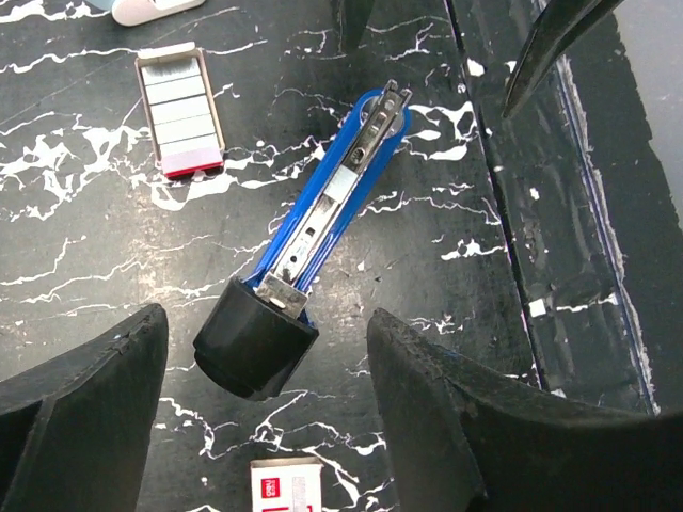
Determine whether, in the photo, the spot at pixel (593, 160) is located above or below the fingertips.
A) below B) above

B) above

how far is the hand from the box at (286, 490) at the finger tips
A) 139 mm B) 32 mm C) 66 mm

A) 139 mm

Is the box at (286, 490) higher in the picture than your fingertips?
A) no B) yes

A) no

